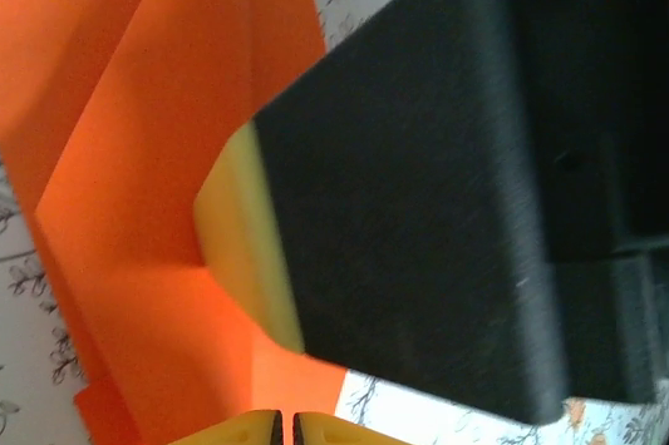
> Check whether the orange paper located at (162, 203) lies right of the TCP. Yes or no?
no
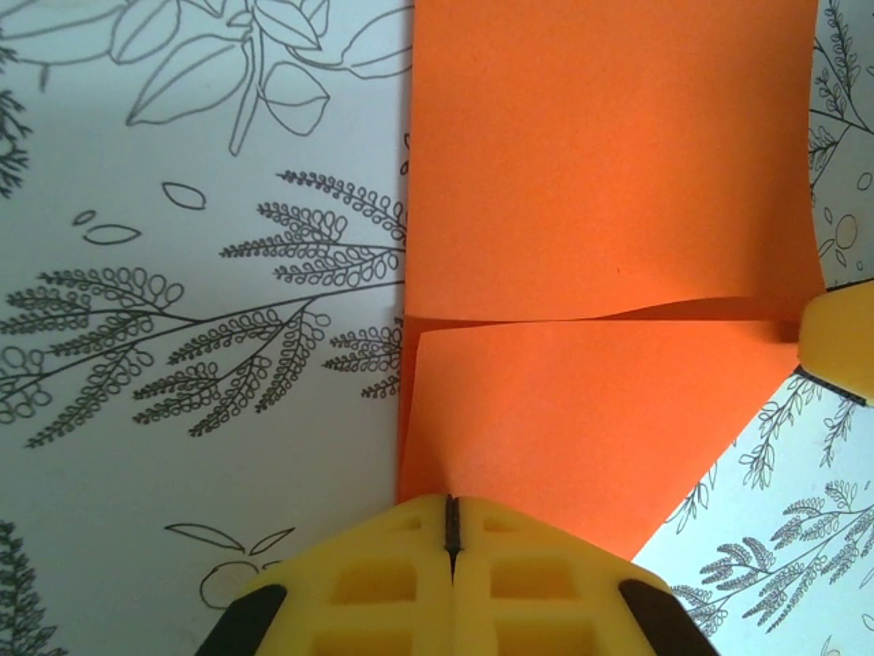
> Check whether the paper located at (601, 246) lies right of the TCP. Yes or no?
yes
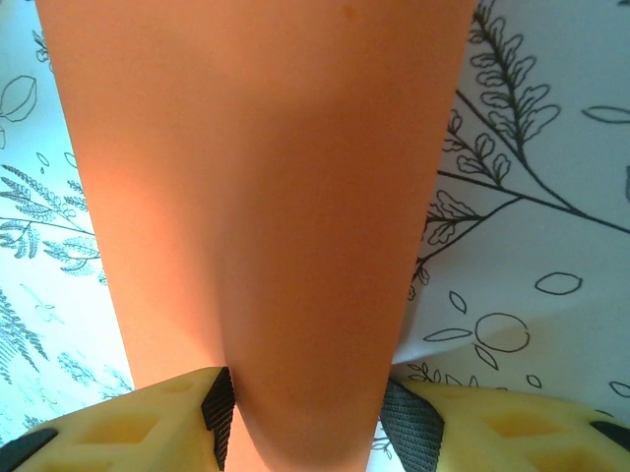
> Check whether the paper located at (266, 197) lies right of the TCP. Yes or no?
no
